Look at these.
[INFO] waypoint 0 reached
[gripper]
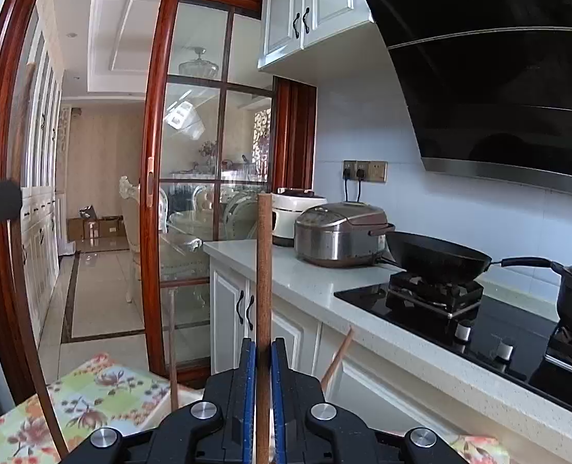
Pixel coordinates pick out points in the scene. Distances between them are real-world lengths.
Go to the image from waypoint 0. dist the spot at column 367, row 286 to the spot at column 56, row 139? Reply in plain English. Roughly 3.61 meters in a straight line.
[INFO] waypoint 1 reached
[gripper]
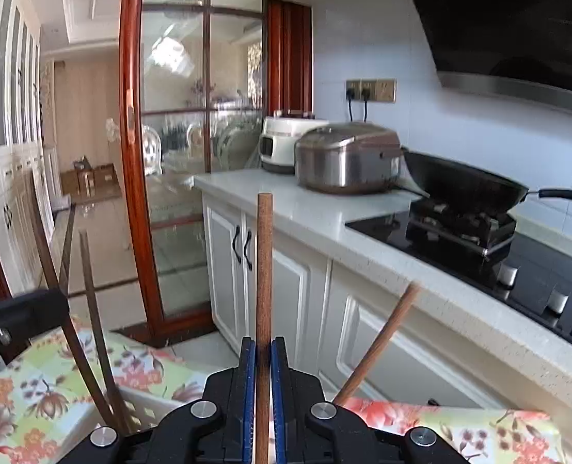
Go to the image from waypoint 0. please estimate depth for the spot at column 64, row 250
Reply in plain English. Close to 3.95 meters.
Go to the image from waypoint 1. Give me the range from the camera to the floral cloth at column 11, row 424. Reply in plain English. Approximately 0.23 meters.
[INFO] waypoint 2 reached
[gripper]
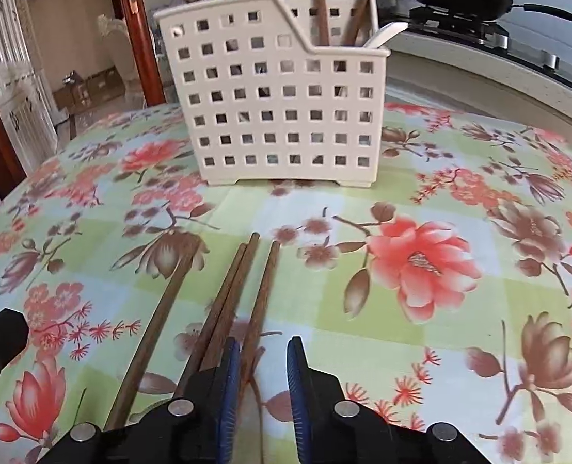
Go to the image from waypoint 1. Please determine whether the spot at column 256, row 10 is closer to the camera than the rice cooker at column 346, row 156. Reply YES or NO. NO
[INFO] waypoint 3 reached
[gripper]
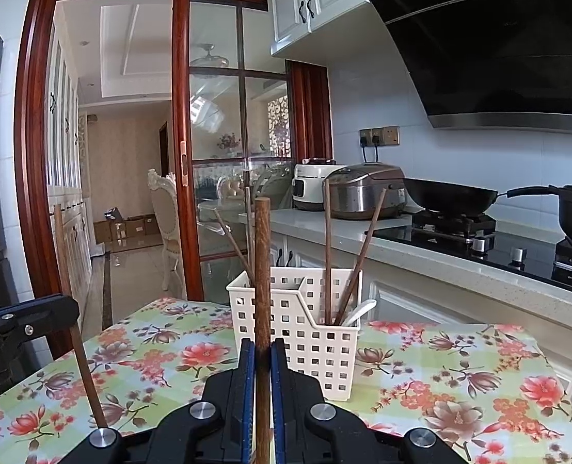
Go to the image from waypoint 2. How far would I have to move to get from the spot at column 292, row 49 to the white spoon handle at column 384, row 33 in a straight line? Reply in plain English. Just about 0.07 meters.
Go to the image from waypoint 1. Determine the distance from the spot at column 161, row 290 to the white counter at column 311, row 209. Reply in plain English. 0.99 meters or so.
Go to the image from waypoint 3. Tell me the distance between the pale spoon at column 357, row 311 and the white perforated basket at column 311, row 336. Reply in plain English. Around 0.06 meters.
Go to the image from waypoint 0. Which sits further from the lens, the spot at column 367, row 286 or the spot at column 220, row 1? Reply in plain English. The spot at column 220, row 1 is farther.
